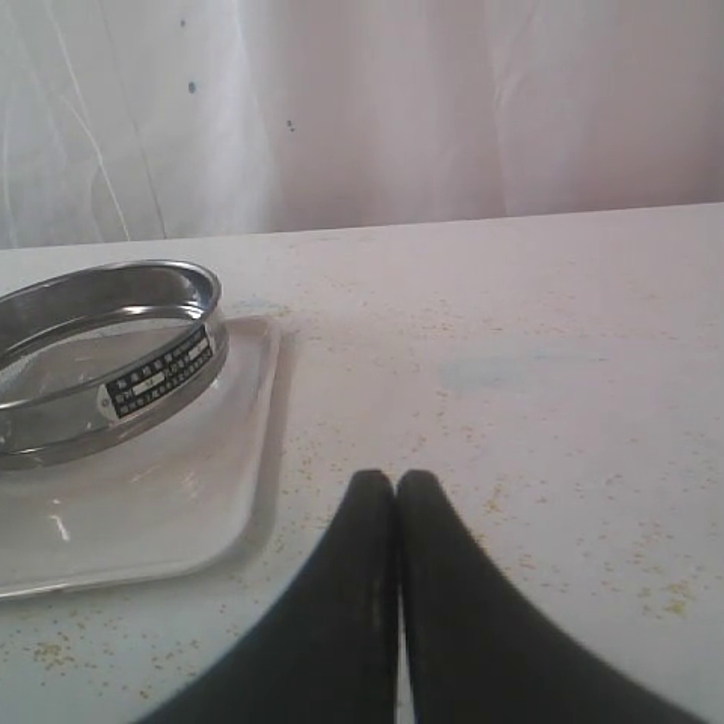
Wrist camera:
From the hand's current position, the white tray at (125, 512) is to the left.
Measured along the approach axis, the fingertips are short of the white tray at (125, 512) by 0.255 m.
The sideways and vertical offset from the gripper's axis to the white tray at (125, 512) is 0.140 m to the left and 0.165 m down.
